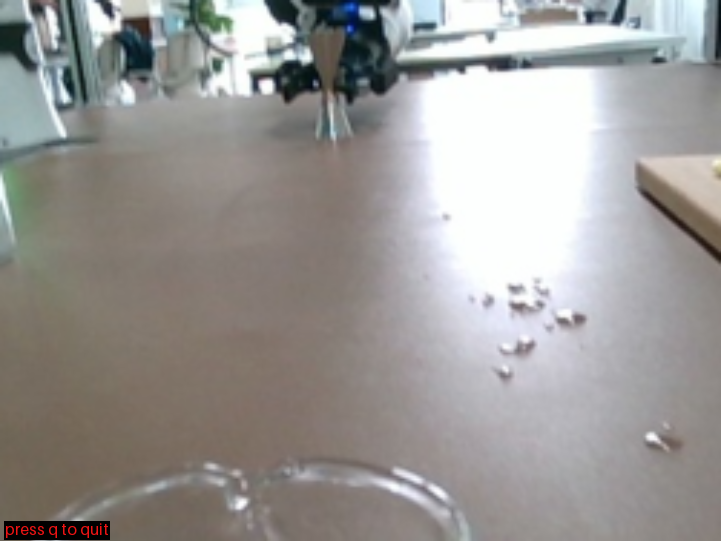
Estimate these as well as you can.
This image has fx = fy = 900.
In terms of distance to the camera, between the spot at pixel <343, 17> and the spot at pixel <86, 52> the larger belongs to the spot at pixel <86, 52>.
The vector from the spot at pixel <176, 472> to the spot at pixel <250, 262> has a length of 25 cm.
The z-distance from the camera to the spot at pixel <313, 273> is 48 cm.
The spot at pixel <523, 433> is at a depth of 28 cm.
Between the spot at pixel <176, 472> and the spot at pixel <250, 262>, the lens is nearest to the spot at pixel <176, 472>.
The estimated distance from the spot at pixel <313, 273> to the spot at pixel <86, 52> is 140 cm.
